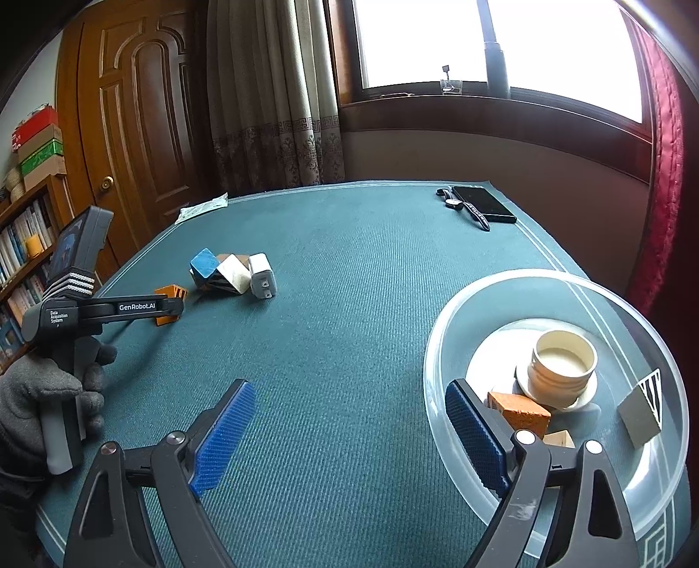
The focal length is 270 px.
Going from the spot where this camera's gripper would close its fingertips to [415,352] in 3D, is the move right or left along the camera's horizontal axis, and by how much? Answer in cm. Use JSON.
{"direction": "right", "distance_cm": 4.5}

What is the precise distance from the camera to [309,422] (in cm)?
15.6

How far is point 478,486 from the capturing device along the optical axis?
8.5 centimetres

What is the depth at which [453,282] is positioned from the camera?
0.251 m

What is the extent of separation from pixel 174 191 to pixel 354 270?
1.219 meters

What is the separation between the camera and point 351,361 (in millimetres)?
192

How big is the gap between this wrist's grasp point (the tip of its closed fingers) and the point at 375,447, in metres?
0.046

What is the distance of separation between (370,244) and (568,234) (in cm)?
60.3

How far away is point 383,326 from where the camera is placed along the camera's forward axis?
0.215 metres

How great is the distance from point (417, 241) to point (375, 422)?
9.41 inches

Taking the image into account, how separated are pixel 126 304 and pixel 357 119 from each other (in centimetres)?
92.9

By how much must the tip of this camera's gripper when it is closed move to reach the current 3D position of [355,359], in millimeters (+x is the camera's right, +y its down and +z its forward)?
(2, 1, 63)

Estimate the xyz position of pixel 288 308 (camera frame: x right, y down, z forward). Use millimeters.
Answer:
(-59, 1, 246)

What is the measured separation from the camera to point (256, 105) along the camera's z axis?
0.804 meters

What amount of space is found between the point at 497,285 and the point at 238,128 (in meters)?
1.153

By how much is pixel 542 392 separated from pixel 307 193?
1.821ft

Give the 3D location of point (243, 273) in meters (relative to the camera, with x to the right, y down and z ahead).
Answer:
(-0.119, -0.037, 0.278)

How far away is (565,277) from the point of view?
18.5 centimetres

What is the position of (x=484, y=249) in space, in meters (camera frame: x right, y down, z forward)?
(0.163, -0.071, 0.296)

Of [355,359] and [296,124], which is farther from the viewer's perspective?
[296,124]

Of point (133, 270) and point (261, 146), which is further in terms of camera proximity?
point (261, 146)

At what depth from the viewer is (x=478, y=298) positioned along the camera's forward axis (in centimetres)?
18.8

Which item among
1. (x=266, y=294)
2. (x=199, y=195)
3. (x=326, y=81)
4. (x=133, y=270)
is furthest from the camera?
(x=199, y=195)

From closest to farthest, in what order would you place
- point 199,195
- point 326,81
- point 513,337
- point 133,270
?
point 513,337
point 133,270
point 326,81
point 199,195

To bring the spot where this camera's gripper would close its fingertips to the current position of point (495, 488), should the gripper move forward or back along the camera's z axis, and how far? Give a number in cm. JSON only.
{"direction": "back", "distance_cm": 7.0}

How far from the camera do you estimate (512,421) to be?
0.109m

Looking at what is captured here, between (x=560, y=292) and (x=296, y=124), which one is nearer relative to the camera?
(x=560, y=292)
